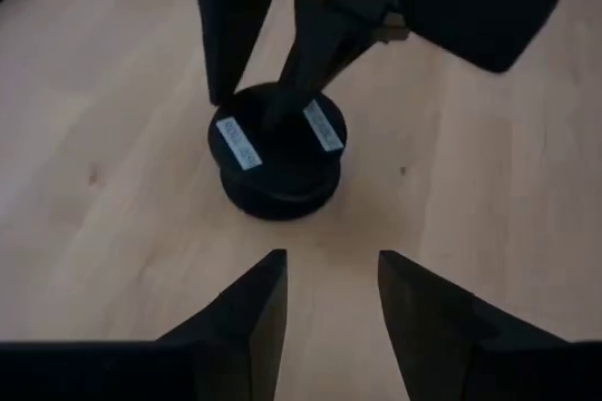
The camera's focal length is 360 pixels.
- Looking at the gripper, is the spool at pixel column 280, row 150 off to its left or its right?
- Left
- find the forward offset of the spool at pixel column 280, row 150 from the fingertips along the gripper's axis
In millimeters, please. No need to be exact. Don't use digits.
- Seventy-two millimetres
- What is the vertical displacement of the spool at pixel column 280, row 150 from the gripper axis in the gripper's own frame? In millimeters, please. No need to be exact. Don't use digits.
- Up twenty millimetres
